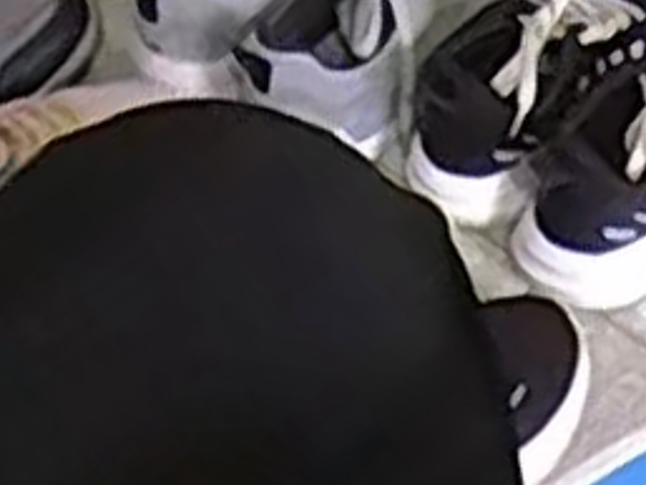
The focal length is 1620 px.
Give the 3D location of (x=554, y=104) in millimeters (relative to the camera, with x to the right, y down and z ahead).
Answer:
(134, -81, 936)

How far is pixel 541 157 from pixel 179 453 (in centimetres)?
54.4

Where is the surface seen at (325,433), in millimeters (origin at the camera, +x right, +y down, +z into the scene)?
(1, 51, 433)

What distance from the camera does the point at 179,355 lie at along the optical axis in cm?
42.5

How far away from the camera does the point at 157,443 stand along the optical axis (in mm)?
426

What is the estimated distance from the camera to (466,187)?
3.183ft

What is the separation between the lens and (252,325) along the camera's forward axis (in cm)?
42.8

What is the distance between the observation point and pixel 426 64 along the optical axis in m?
0.996

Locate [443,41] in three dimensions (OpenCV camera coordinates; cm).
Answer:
(7.4, -12.4, 99.8)

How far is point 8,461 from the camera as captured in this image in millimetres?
419

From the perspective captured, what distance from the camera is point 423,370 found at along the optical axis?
43.4cm

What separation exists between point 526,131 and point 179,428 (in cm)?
54.4

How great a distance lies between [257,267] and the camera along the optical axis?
1.397ft

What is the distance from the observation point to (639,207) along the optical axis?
2.891 feet

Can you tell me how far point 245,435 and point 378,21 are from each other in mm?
593

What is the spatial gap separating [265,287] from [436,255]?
0.151 ft
